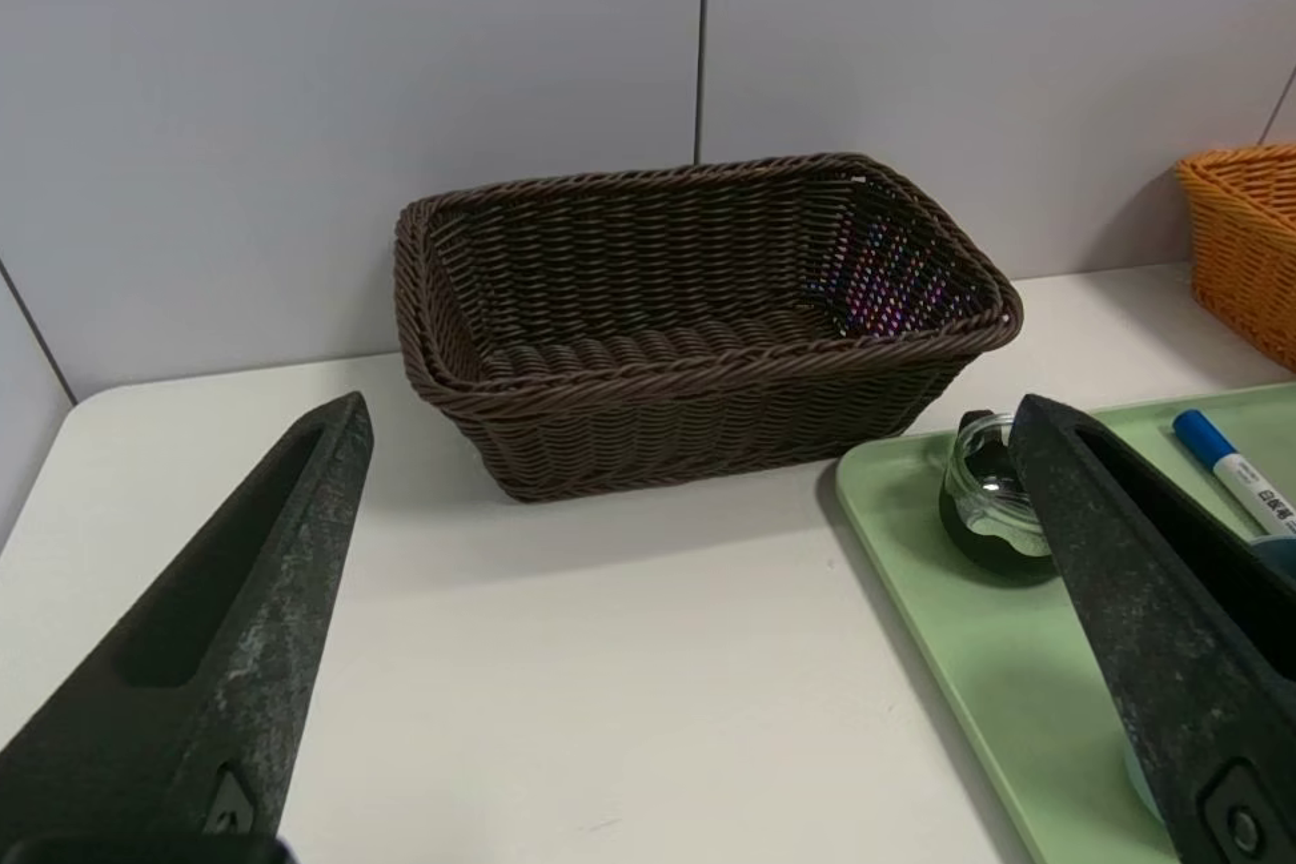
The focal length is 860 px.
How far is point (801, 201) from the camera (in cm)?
53.3
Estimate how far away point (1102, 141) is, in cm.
55.9
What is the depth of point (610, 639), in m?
0.384
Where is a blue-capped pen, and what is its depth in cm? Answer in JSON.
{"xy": [1235, 471], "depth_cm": 43.3}
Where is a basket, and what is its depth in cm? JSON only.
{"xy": [678, 325], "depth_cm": 56.0}
